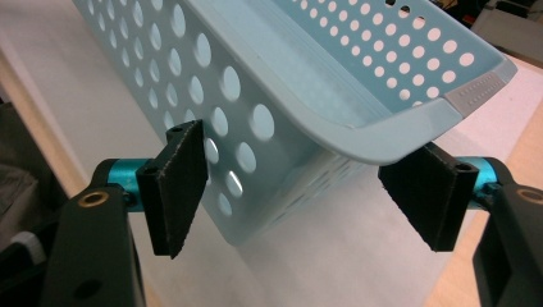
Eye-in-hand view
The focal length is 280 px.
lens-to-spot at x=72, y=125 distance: 0.20m.
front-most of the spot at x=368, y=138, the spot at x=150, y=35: The spot at x=368, y=138.
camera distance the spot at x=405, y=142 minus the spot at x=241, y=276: -0.07m.
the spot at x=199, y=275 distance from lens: 0.15m.
